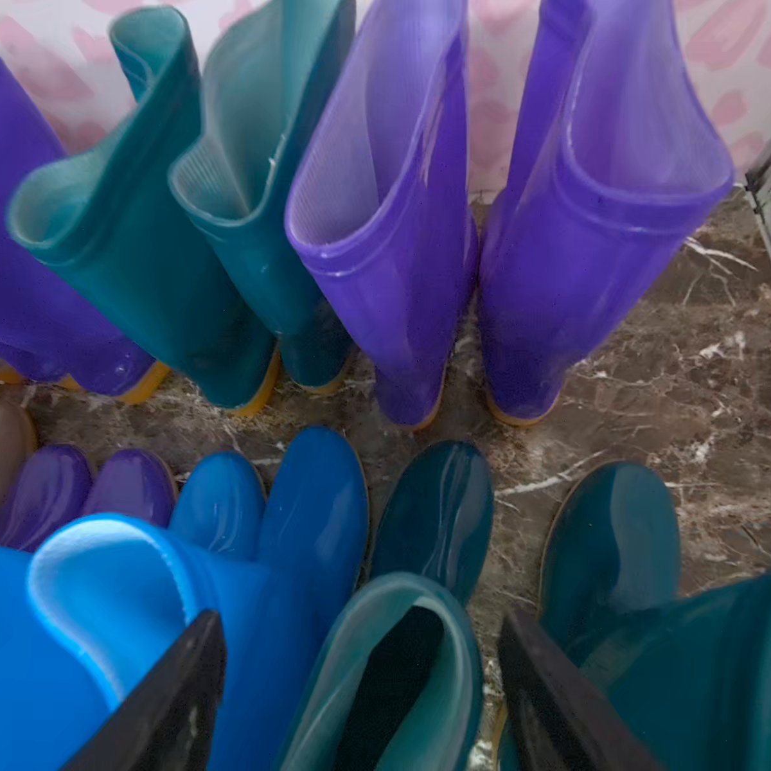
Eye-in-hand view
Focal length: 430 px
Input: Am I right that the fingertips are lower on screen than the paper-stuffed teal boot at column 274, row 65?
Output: Yes.
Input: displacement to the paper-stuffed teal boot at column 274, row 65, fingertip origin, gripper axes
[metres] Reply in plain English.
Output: 0.044m to the left, 0.126m up and 0.201m forward.
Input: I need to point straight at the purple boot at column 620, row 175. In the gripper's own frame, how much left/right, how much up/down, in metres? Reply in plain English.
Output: It's 0.096m to the right and 0.082m up.
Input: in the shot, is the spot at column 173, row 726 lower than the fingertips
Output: Yes.
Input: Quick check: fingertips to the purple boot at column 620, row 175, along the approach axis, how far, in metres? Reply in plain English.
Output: Something like 0.113m.
